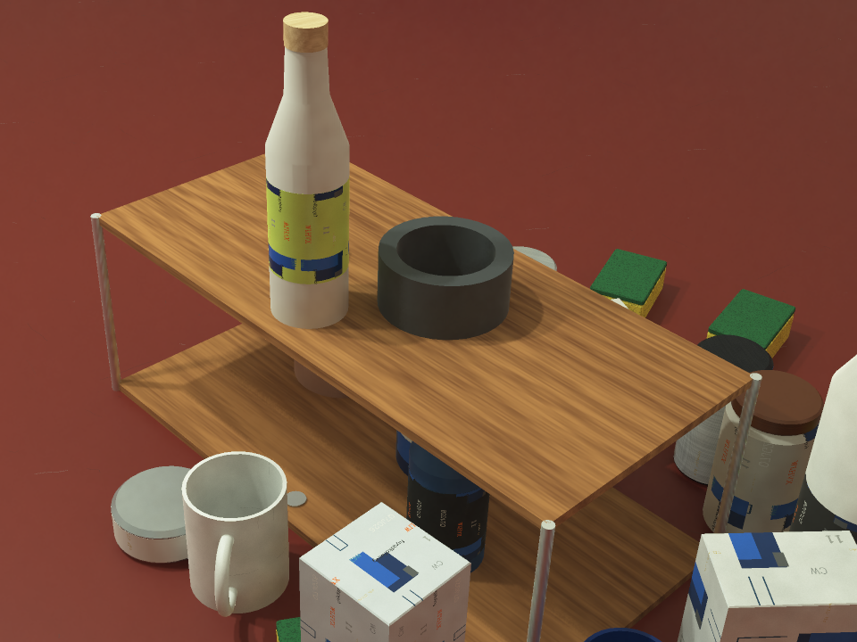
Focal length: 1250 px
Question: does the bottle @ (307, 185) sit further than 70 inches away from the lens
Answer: no

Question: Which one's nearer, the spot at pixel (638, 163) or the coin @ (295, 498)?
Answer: coin @ (295, 498)

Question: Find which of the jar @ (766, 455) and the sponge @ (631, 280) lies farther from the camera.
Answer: sponge

